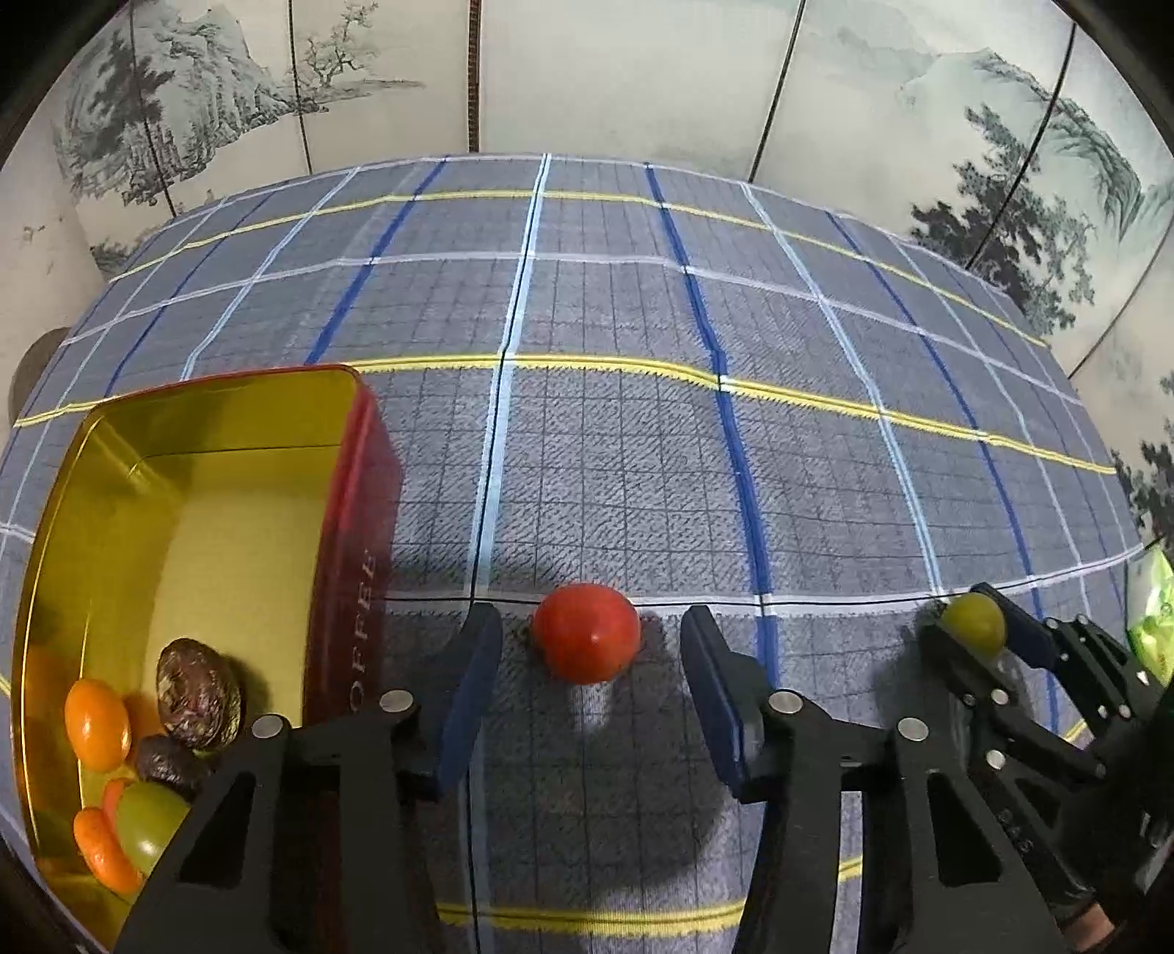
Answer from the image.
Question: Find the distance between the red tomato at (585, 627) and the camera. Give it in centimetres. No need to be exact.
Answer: 12 centimeters

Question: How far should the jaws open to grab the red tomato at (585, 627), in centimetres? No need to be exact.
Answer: 3 centimeters

